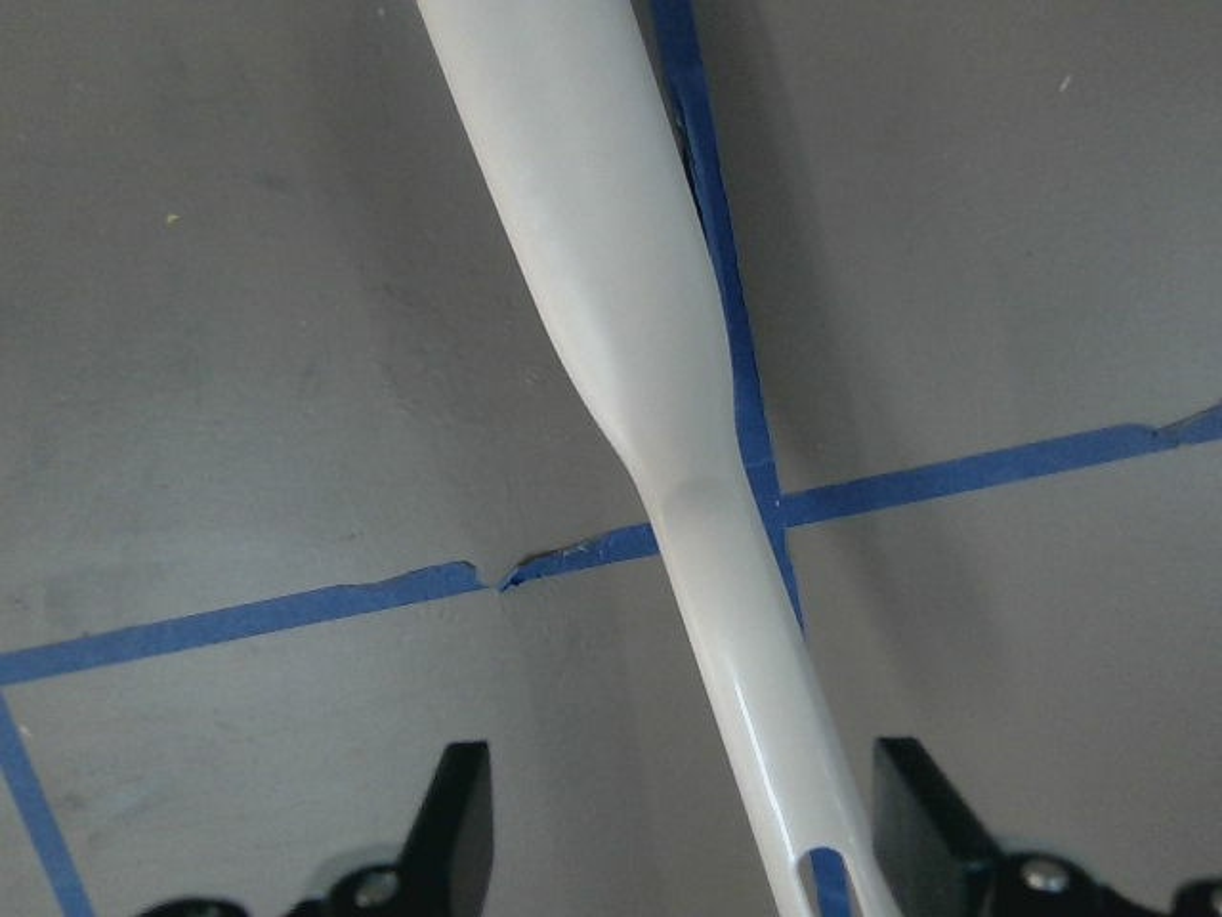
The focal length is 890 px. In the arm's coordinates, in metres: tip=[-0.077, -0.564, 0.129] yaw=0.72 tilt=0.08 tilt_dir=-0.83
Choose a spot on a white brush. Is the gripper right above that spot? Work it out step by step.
White brush: pixel (548, 77)
Where the gripper would land: (658, 603)
Offset right in the picture ≈ -0.022 m
Offset up in the picture ≈ 0.128 m
Picture right, in the arm's axes = (cos(yaw), sin(yaw)) = (cos(0.72), sin(0.72)) = (0.752, 0.659)
Picture up, in the arm's axes = (-sin(yaw), cos(yaw)) = (-0.659, 0.752)
Move = offset right · picture right + offset up · picture up = -0.022 · (0.752, 0.659) + 0.128 · (-0.659, 0.752) = (-0.101, 0.082) m
Goal = tip + move = (-0.077, -0.564) + (-0.101, 0.082) = (-0.178, -0.482) m
Length of the move = √((-0.101)² + 0.082²) = 0.130 m
Lined up (within 0.02 m)? 0.130 ≥ 0.02, so no
